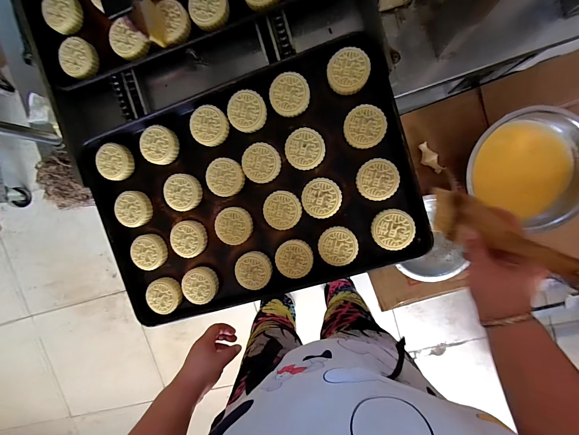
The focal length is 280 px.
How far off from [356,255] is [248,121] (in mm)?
315

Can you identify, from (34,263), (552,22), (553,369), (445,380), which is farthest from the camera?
(34,263)

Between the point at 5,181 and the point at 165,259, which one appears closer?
the point at 165,259

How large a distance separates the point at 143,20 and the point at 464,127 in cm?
65.6

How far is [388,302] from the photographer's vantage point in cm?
65.6

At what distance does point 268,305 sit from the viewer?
3.439 feet

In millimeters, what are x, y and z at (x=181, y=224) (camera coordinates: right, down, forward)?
(-213, 14, 546)

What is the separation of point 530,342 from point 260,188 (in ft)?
1.482

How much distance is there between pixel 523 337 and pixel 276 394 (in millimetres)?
306

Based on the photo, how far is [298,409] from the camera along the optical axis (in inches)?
9.93

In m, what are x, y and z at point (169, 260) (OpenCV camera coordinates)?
(-0.250, 0.089, 0.579)

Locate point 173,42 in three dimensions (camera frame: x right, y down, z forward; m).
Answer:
(-0.215, -0.321, 0.511)

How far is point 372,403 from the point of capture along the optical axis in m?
0.239

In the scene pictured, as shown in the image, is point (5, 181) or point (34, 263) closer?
point (5, 181)

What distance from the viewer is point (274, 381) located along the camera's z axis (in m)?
0.321

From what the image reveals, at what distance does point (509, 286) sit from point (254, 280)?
0.385m

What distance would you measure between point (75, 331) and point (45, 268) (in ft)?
1.205

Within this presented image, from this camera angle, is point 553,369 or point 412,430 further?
point 553,369

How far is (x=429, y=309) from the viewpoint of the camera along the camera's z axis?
1.235 m

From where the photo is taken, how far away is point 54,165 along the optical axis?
0.582m

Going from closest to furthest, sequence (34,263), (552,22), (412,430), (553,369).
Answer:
1. (412,430)
2. (553,369)
3. (552,22)
4. (34,263)

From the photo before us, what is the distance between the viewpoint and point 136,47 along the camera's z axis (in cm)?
52.1

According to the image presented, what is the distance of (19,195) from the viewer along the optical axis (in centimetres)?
132.9
